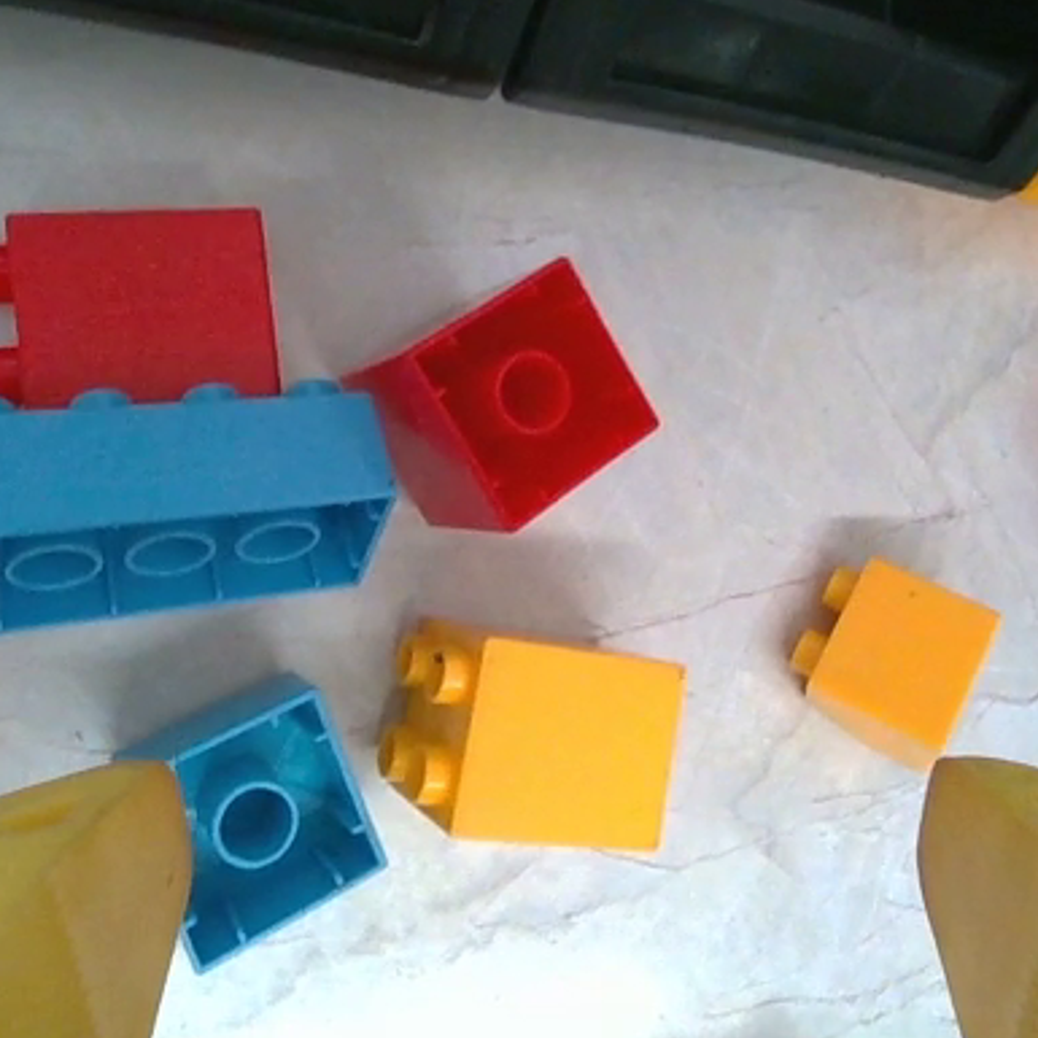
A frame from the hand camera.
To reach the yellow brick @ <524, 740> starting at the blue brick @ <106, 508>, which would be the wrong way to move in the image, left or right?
Left.
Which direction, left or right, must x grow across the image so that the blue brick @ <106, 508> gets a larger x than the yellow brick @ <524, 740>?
Left.
